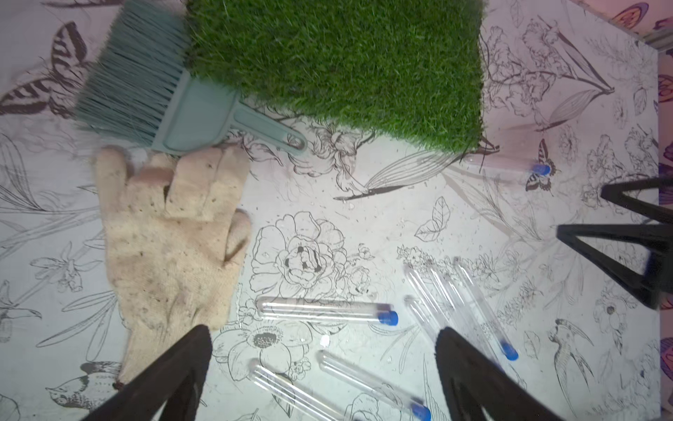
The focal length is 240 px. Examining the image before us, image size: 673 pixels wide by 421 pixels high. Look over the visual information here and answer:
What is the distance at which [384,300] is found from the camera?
0.946 feet

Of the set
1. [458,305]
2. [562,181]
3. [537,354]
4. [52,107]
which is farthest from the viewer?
[562,181]

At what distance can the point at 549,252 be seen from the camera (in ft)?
1.25

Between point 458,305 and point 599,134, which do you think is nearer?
point 458,305

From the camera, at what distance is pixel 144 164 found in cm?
21.3

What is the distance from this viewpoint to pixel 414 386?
0.30 metres

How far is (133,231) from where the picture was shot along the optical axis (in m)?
0.20

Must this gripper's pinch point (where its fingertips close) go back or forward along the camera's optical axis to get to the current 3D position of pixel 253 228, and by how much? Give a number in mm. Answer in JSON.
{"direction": "forward", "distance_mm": 150}

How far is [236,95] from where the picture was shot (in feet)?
0.77

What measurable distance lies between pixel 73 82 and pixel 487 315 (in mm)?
527

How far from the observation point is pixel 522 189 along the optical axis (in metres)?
0.37

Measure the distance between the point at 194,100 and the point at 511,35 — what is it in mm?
478

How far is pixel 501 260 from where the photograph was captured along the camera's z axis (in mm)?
349

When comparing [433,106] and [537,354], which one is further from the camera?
[537,354]

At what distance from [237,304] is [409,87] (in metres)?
0.29

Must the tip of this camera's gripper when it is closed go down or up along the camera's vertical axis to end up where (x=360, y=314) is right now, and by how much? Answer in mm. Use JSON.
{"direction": "down", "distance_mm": 68}

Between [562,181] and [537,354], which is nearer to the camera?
[537,354]

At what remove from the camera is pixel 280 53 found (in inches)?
8.73

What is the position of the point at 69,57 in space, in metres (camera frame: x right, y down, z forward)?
(-0.222, -0.121, 0.204)

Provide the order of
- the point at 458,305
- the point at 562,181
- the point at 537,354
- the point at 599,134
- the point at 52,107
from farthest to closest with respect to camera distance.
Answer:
1. the point at 599,134
2. the point at 562,181
3. the point at 537,354
4. the point at 458,305
5. the point at 52,107

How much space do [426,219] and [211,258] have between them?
0.26 m

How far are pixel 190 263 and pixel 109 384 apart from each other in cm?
11.6

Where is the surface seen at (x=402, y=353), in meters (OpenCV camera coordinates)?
(0.096, 0.172, 0.293)

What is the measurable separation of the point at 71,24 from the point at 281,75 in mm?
184

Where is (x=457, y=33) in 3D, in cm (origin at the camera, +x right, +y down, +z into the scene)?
(16.4, -20.0, 29.2)

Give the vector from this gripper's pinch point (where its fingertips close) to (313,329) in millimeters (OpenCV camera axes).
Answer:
(-13, 76, 165)

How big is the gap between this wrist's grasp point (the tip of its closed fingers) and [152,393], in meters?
0.06
